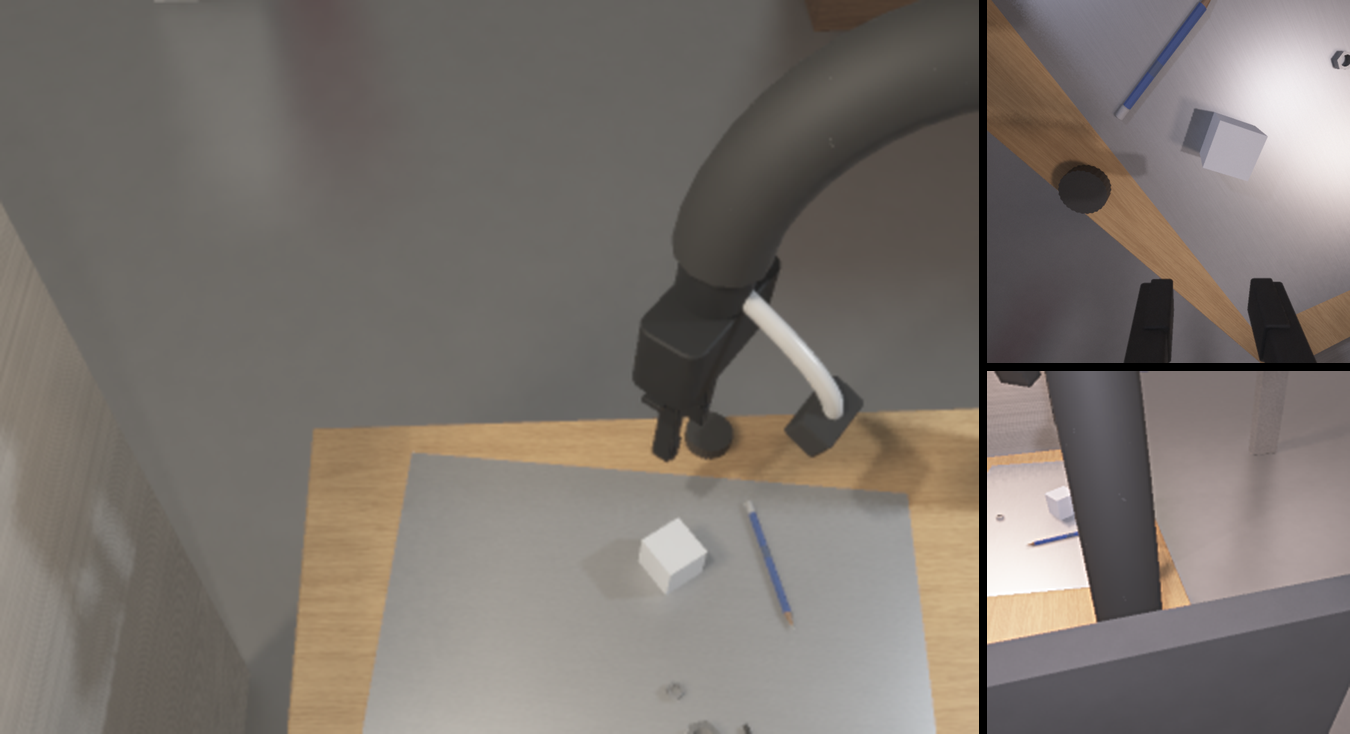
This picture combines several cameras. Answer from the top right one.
Measure the straight-line distance from the cube located at (1231,146) to the spot at (1050,304). Use cm. Reply in plain English. My estimate is 129.5 cm.
Is the camera more than 20 cm away from the cap located at (1084,189)? (Y/N) Y.
How far into the scene is the cube located at (1231,146), counting from the camera? Use cm. Reply in plain English. Its depth is about 20.2 cm.
how far the pencil located at (1163,58) from the spot at (1183,81)
Use cm. Reply in plain English. Around 2.4 cm, point to point.
